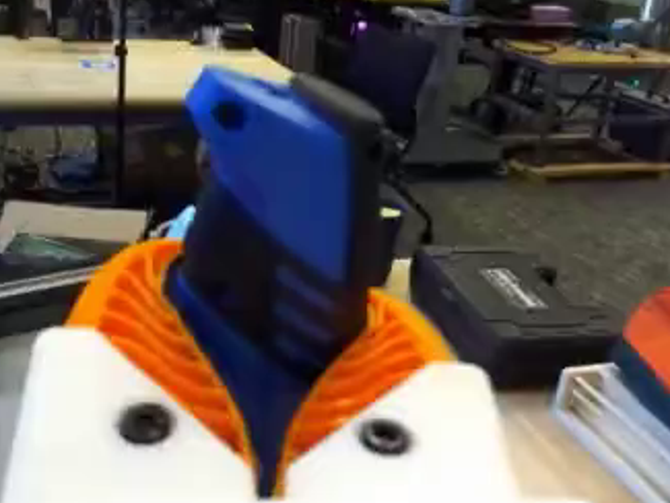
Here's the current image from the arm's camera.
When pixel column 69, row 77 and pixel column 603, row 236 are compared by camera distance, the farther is pixel column 603, row 236.
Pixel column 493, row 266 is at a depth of 0.95 m.
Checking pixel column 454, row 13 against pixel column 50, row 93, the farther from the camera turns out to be pixel column 454, row 13.
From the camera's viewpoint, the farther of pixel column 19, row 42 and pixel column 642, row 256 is pixel column 642, row 256.
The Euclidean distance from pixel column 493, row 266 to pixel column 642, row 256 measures 2.71 m.
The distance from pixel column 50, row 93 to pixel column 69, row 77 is 0.20 m.
